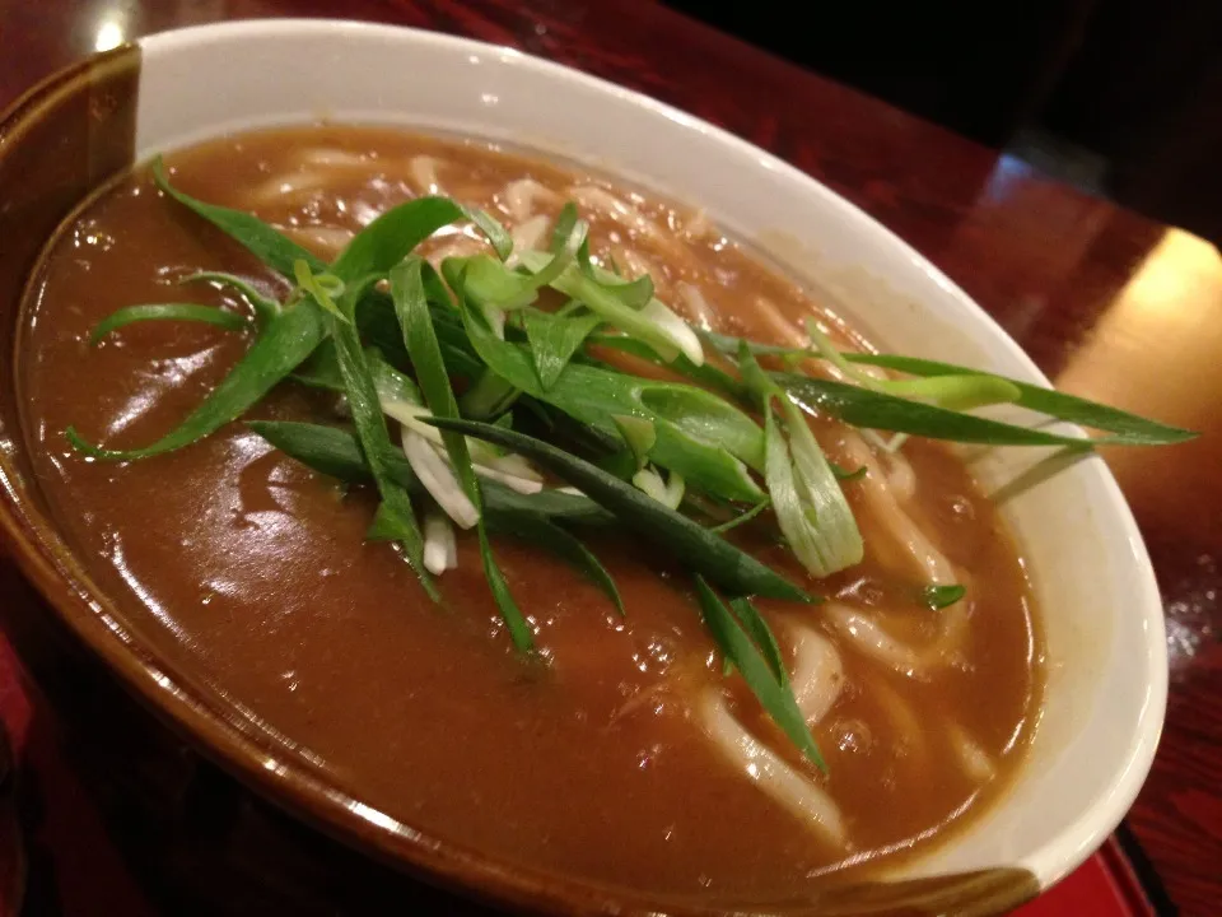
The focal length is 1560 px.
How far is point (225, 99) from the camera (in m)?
0.287
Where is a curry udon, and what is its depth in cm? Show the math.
Position in the image: (592, 669)
Endpoints: (27, 302), (997, 791)
Size in pixels = √((997 - 27)² + (791 - 302)²) = 1086 px
Actual size ≈ 16.2 cm
Distance from the camera = focal length × actual size / size in pixels = 1560 × 16.2 / 1086 = 23.3 cm
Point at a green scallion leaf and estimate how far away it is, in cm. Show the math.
Position in the image: (934, 419)
Endpoints: (774, 377), (1183, 438)
Size in pixels = √((1183 - 774)² + (438 - 377)²) = 414 px
Actual size ≈ 7.3 cm
Distance from the camera = focal length × actual size / size in pixels = 1560 × 7.3 / 414 = 27.5 cm
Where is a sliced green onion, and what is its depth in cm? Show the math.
Position in the image: (758, 670)
Endpoints: (696, 578), (826, 769)
Size in pixels = √((826 - 696)² + (769 - 578)²) = 231 px
Actual size ≈ 3.4 cm
Distance from the camera = focal length × actual size / size in pixels = 1560 × 3.4 / 231 = 23.0 cm
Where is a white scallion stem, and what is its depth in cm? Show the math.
Position in the image: (438, 478)
Endpoints: (402, 428), (472, 525)
Size in pixels = √((472 - 402)² + (525 - 428)²) = 120 px
Actual size ≈ 1.8 cm
Distance from the camera = focal length × actual size / size in pixels = 1560 × 1.8 / 120 = 23.4 cm
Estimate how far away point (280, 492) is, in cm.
23.0
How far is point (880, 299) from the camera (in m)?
0.324
